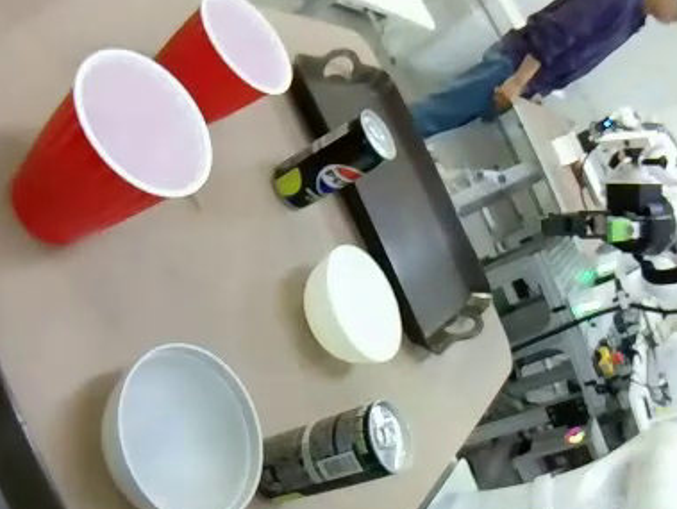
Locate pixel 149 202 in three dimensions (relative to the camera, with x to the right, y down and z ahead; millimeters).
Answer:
(-106, -31, 355)

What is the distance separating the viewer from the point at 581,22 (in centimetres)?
228.4

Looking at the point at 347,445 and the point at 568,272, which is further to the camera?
the point at 568,272

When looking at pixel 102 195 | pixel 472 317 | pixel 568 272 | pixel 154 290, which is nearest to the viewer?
pixel 102 195

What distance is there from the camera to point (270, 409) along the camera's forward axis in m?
0.510

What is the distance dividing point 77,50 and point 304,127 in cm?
30.6

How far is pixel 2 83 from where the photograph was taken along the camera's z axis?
1.373ft

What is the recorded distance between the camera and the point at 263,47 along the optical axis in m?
0.529

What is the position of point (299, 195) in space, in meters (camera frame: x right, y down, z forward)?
(-0.037, -0.057, 0.621)

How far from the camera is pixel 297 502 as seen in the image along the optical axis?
48.8cm

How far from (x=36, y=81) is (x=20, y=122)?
44 mm

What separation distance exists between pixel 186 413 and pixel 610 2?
2.441 meters

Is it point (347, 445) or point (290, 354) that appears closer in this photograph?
point (347, 445)

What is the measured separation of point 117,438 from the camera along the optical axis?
334 millimetres

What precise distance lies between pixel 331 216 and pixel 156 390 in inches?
13.78

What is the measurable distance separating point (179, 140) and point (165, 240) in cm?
12.2

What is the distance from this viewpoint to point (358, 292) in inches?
24.64

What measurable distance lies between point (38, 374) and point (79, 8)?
32.9 centimetres

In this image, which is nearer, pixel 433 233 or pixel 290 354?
pixel 290 354

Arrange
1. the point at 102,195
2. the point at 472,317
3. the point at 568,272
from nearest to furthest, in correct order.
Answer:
1. the point at 102,195
2. the point at 472,317
3. the point at 568,272

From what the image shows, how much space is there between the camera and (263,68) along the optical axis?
1.707 feet

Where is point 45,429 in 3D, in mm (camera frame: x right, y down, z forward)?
(-174, 102, 348)

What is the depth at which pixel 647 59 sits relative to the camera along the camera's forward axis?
3.442m
